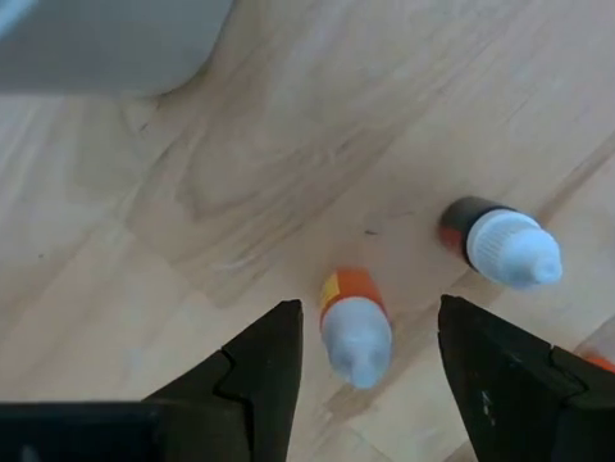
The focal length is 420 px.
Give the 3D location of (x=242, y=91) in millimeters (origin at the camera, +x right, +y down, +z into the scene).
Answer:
(-18, -40, 120)

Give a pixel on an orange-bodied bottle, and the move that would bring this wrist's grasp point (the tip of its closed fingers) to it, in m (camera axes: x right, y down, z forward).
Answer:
[355,330], offset (-0.005, 0.002, -0.016)

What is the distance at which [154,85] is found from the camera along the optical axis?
0.102 m

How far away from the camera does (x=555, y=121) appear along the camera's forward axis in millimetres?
120

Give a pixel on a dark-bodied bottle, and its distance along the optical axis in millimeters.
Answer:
(504, 244), 90 millimeters

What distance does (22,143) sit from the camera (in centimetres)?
12.3

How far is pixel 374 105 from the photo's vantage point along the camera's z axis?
12.0cm

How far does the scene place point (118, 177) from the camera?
124 millimetres

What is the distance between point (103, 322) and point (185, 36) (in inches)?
3.52

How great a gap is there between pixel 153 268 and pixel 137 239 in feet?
0.033

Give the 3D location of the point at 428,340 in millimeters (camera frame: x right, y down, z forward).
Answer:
(40, 36, 134)

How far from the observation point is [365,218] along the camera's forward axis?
126 millimetres

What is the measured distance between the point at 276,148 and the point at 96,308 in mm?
75

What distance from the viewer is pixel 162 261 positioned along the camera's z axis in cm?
12.9

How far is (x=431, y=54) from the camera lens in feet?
0.383

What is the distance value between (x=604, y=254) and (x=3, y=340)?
19.4 centimetres
